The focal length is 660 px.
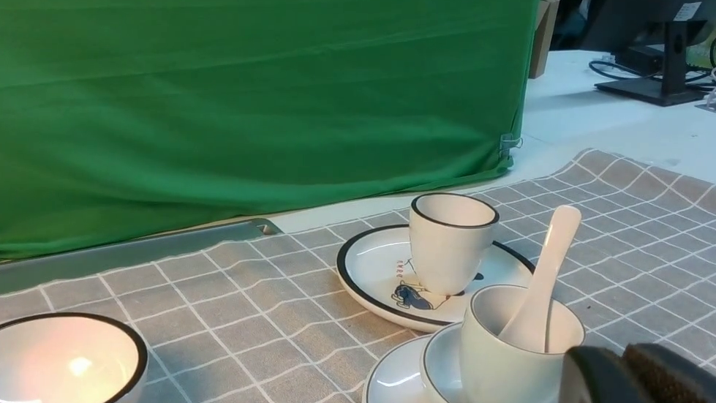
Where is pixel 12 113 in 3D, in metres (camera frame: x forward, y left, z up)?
(0.560, 0.289, 0.074)

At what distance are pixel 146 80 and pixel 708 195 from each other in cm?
72.3

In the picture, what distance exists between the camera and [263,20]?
0.649 meters

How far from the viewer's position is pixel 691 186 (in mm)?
900

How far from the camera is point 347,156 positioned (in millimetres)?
771

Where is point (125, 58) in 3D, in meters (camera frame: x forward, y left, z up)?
(0.593, 0.206, 0.127)

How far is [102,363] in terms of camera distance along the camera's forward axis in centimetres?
42.8

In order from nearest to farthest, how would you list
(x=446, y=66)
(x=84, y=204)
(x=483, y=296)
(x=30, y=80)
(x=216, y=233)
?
(x=483, y=296) → (x=30, y=80) → (x=84, y=204) → (x=216, y=233) → (x=446, y=66)

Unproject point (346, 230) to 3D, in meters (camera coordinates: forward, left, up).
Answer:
(0.721, 0.013, -0.032)

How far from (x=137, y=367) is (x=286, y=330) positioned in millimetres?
159

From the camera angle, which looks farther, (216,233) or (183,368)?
(216,233)

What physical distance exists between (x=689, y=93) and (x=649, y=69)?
186 millimetres

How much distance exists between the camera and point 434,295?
0.596 meters

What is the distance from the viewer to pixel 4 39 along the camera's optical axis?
537mm

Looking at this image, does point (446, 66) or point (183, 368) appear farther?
point (446, 66)

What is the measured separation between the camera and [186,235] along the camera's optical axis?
0.678 m

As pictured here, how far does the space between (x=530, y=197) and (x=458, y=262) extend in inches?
12.94

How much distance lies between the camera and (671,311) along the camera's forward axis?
0.625m

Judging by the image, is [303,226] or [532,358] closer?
[532,358]

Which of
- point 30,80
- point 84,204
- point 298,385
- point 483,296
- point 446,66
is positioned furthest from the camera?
point 446,66

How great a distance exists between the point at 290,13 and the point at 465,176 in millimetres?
341

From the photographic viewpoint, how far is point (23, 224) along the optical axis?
602 mm

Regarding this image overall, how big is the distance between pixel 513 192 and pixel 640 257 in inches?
7.67
